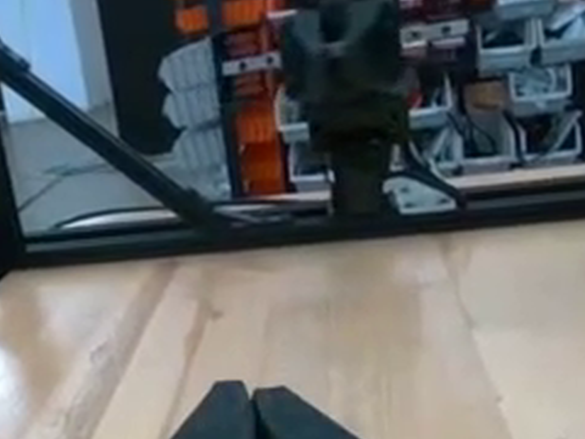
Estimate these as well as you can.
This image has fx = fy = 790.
Q: Less than 1 m between the lens and point (405, 308)? Reply YES or NO.
A: YES.
Q: How much distance lies between point (391, 428) and point (442, 313), point to point? No need to be exact. Tell me briefly.
A: Close to 0.16 m.
Q: Need depth of point (442, 313) from the camera. No need to be exact. Tell me briefly.
A: 0.59 m.
